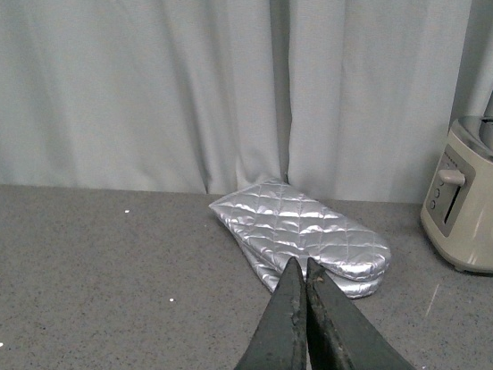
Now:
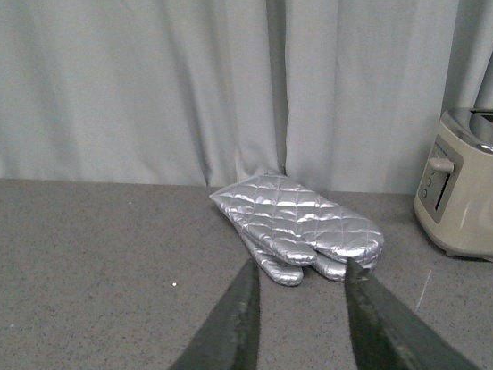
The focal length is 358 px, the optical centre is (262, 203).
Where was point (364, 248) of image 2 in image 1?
[371, 264]
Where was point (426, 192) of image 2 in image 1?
[434, 204]
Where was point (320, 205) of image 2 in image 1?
[323, 215]
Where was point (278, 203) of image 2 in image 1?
[280, 213]
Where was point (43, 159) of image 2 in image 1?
[37, 164]
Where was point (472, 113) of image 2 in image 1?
[483, 121]
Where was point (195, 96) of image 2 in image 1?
[194, 102]
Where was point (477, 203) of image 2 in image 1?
[489, 217]
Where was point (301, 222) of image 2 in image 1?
[304, 233]
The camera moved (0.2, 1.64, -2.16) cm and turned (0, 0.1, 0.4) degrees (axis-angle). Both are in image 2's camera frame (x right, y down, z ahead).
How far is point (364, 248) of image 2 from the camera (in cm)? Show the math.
Same point in image 1: (371, 264)
Lens distortion: small
With the camera's turn undone = (371, 264) rotated by (0, -0.1, -0.4) degrees = (371, 263)
Parallax in y = 263 − 248 = 15 px
Pixels from centre = 263 − 203 = 60 px
Depth = (focal length × move down − pixels from centre × move ahead) / parallax = (358 × 1.64 − 60 × (-2.16)) / 15 = (587.12 − (-129.6)) / 15 = 716.72 / 15 = 47.8 cm
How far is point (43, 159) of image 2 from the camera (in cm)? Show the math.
Same point in image 1: (37, 164)
Lens distortion: small
With the camera's turn undone = (37, 164) rotated by (0, -0.1, -0.4) degrees = (36, 166)
Parallax in x = 36 − 43 = -7 px, too small to triangulate
Estimated depth ≈ 67.9 cm
